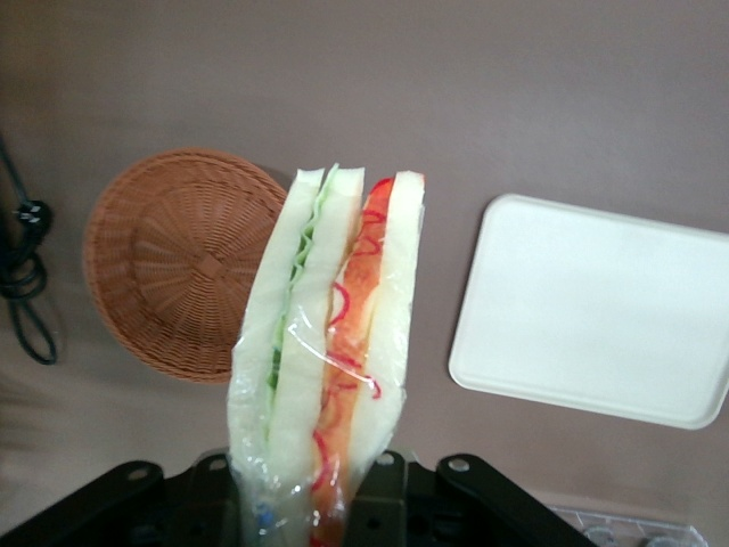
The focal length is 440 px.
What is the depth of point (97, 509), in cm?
9.5
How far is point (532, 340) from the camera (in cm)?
59.9
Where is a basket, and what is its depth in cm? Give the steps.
Pixel: (178, 233)
Edges: (140, 359), (205, 150)
Size in the image = sqrt((205 - 140)^2 + (359 - 150)^2) = 219 px
True size ≈ 28.1 cm
Distance = focal length * true size / size in the image = 440 * 28.1 / 219 = 56.5 cm
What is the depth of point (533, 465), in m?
0.644
